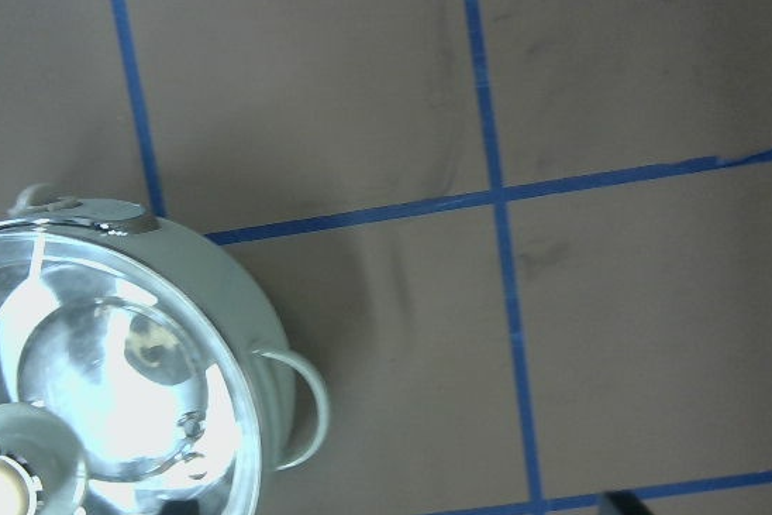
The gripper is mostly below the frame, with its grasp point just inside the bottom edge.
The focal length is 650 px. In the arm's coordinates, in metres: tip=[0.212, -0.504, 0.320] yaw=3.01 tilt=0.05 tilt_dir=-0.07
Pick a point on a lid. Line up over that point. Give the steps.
Lid: at (68, 395)
Where the gripper would land: (386, 305)
Offset right in the picture ≈ -0.201 m
Offset up in the picture ≈ -0.042 m
Picture right, in the arm's axes = (cos(yaw), sin(yaw)) = (cos(3.01), sin(3.01)) = (-0.991, 0.131)
Picture up, in the arm's axes = (-sin(yaw), cos(yaw)) = (-0.131, -0.991)
Move = offset right × picture right + offset up × picture up = -0.201 × (-0.991, 0.131) + (-0.042) × (-0.131, -0.991) = (0.205, 0.015) m
Target = tip + move = (0.212, -0.504) + (0.205, 0.015) = (0.417, -0.489) m
Length of the move = √(0.205² + 0.015²) = 0.206 m
Already lined up (within 0.02 m)? 0.206 ≥ 0.02, so no
